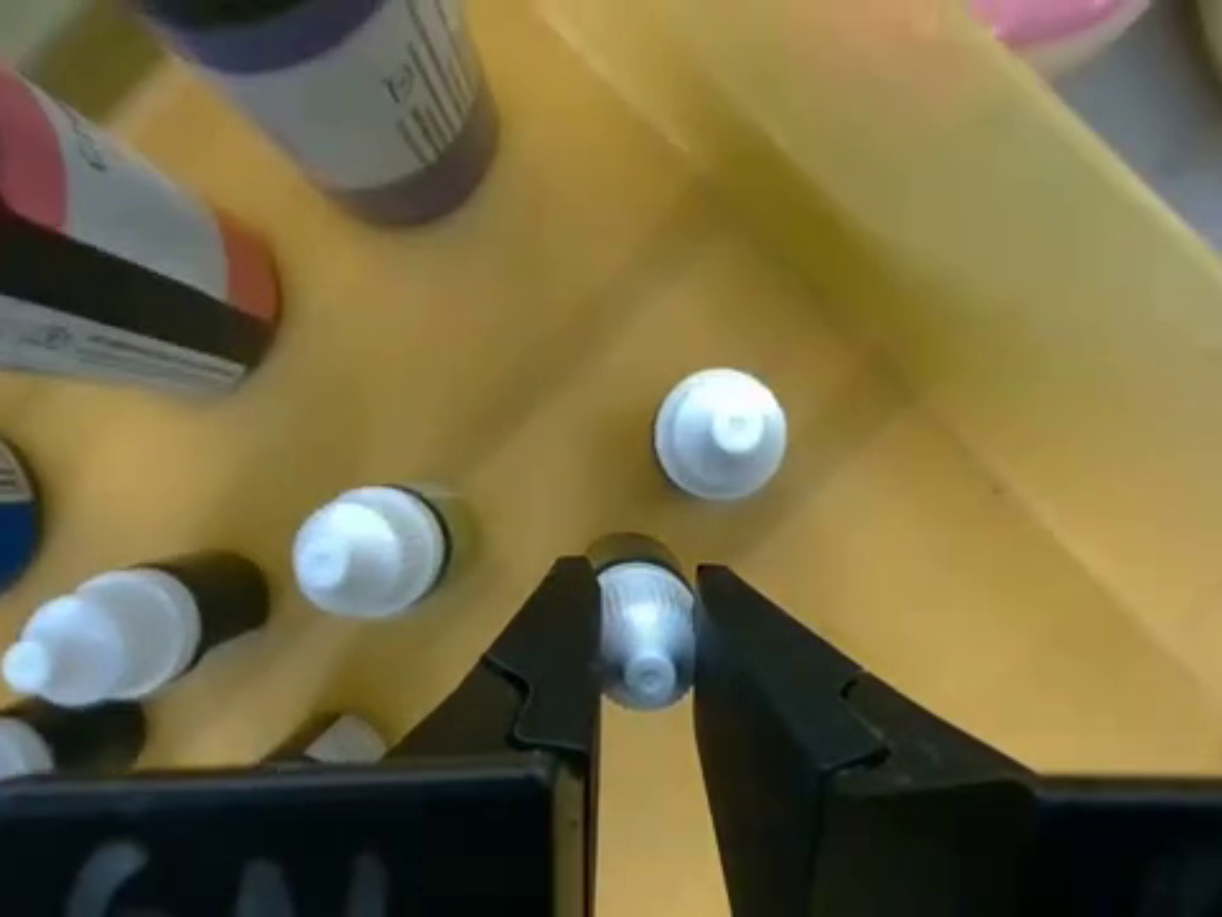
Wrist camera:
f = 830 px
Find the small bottle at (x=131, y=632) in the camera frame (x right, y down, z forward) and report its coordinates in centimeters. (-6.1, 2.2, 10.8)
